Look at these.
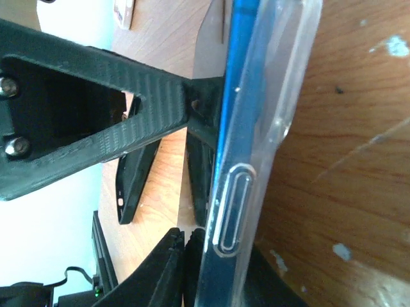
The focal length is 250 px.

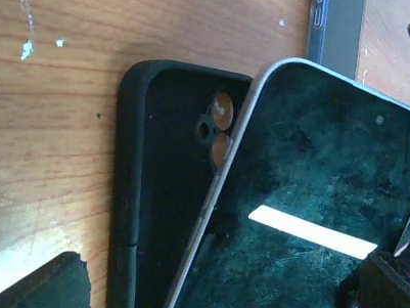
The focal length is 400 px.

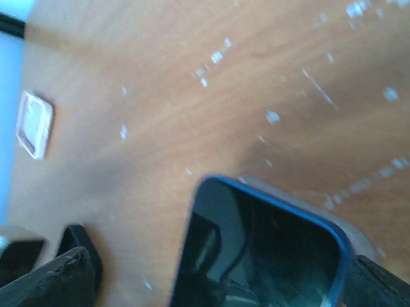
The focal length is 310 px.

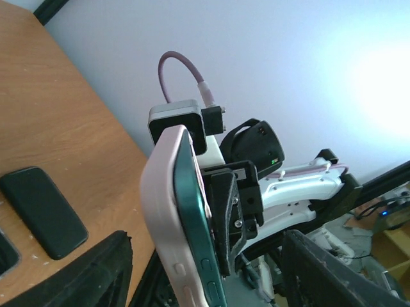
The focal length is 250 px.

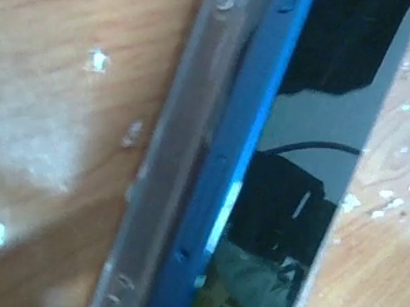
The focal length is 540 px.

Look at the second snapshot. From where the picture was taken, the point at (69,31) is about 11 centimeters away.
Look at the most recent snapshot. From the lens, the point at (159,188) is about 10 centimeters away.
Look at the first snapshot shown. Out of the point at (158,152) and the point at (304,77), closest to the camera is the point at (304,77).
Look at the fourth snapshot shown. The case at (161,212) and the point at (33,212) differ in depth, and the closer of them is the case at (161,212).
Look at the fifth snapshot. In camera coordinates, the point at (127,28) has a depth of 9 centimeters.
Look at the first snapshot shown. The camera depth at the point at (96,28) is 59 centimeters.
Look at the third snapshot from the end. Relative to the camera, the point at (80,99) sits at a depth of 35 centimeters.
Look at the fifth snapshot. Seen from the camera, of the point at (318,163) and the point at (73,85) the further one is the point at (318,163).
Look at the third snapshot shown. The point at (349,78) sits 12 centimeters from the camera.
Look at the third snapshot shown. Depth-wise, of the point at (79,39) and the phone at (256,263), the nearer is the phone at (256,263).
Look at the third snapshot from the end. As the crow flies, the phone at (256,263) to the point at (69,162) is 29 centimeters.
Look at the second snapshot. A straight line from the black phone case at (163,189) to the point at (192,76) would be 4 centimeters long.
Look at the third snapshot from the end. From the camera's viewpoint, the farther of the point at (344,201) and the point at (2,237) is the point at (2,237).
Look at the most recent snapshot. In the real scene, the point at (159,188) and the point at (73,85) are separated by 3 centimeters, point to point.
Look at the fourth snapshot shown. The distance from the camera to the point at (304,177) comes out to 40 centimeters.
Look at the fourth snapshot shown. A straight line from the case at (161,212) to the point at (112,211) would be 49 centimeters long.
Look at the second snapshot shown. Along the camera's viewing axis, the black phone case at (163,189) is 15 centimeters out.
